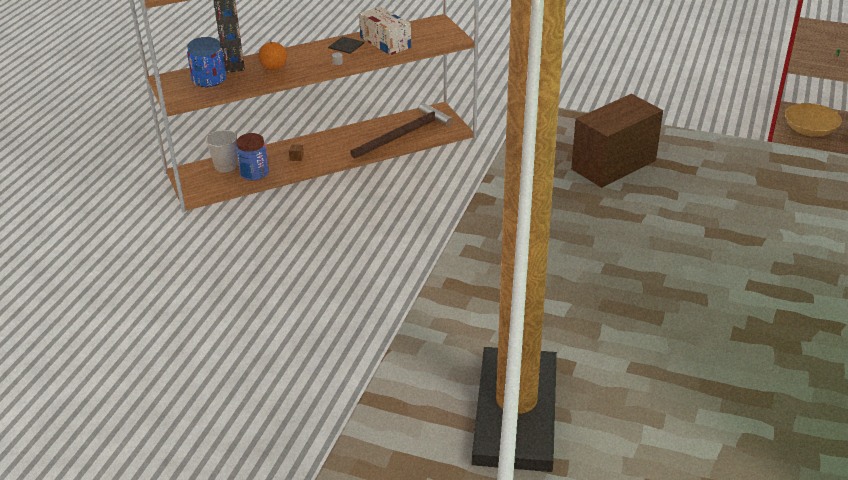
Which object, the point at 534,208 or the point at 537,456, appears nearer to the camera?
the point at 534,208

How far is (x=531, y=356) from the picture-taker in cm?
66.6

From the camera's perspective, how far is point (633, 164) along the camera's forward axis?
94.7 centimetres

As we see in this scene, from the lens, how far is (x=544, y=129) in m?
0.561

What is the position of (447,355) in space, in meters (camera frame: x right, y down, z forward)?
(0.018, 0.086, 0.764)

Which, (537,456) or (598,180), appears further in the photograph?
(598,180)

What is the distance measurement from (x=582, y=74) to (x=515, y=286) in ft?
8.656

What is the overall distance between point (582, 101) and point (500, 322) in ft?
7.578

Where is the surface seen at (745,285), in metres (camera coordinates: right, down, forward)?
(0.258, 0.037, 0.822)

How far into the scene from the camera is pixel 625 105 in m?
0.941

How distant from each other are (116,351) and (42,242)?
1.500ft

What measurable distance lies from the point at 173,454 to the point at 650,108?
1.277m

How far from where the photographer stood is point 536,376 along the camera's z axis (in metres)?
0.683

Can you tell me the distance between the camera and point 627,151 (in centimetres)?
93.0

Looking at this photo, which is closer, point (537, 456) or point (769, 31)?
point (537, 456)

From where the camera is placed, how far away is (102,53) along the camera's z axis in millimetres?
3173

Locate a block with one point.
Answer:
(616, 139)

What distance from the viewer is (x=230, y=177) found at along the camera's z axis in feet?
8.507
